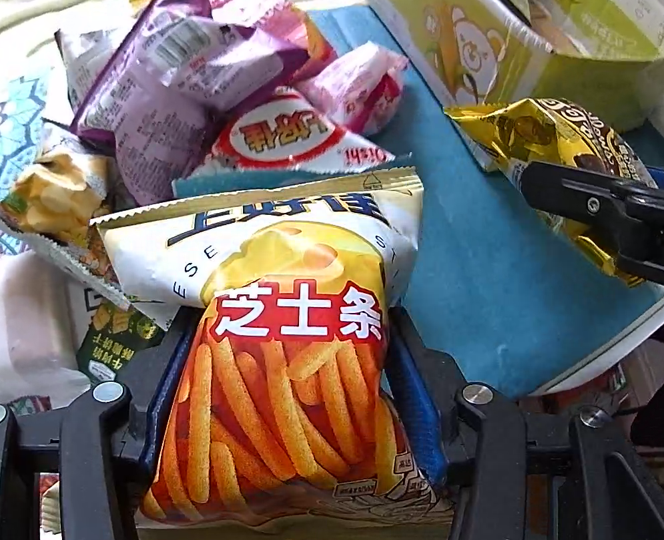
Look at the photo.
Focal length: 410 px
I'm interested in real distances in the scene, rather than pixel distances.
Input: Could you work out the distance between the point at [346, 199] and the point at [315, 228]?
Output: About 1.7 centimeters
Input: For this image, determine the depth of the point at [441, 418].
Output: About 7.8 centimeters
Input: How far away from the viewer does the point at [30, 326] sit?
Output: About 21.1 centimeters
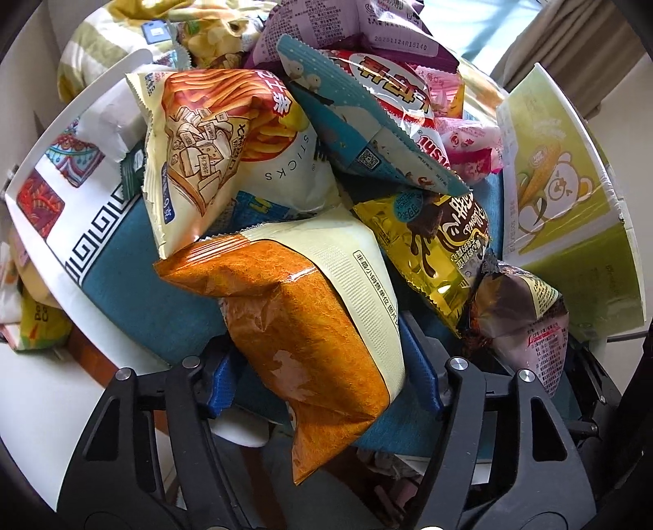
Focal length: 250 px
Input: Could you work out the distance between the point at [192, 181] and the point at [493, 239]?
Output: About 24.6 centimeters
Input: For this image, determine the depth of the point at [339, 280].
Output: About 8.5 centimeters
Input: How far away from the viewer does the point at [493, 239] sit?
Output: About 20.5 centimeters
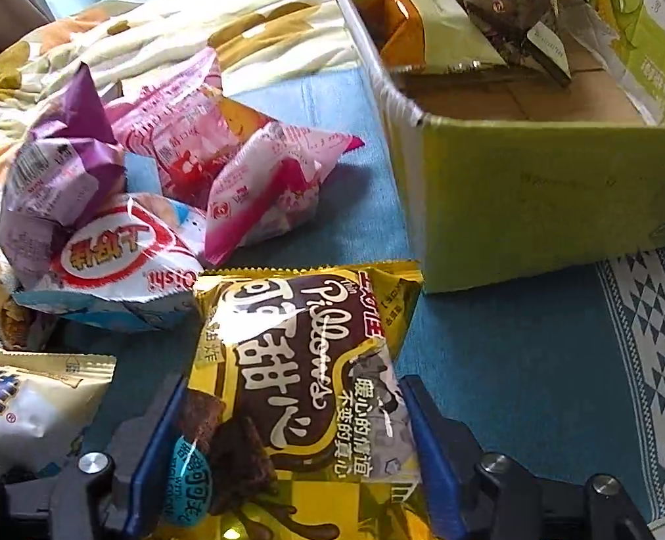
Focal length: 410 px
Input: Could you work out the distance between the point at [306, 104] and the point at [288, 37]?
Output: About 46.0 centimeters
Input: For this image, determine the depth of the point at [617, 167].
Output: About 13.7 centimeters
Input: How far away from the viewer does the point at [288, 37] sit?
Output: About 66.1 centimeters
